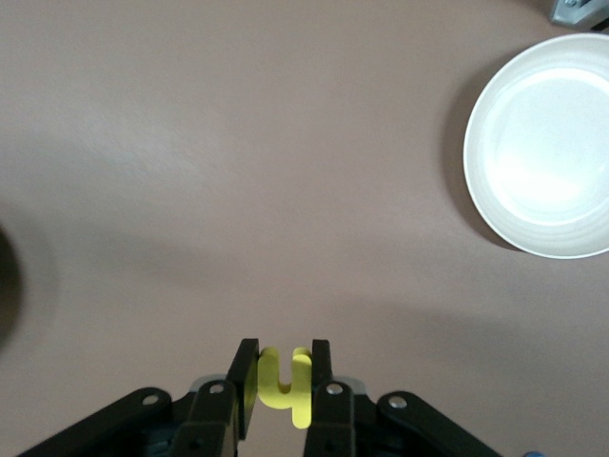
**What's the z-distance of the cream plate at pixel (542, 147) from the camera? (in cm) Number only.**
34.7

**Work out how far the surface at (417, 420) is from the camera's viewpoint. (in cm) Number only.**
10.1

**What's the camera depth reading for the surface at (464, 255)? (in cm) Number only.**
36.3

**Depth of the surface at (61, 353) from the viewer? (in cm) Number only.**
37.5

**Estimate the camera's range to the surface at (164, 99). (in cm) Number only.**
35.2

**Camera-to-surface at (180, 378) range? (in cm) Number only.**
37.6

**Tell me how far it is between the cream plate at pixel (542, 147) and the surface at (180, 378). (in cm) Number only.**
42.3

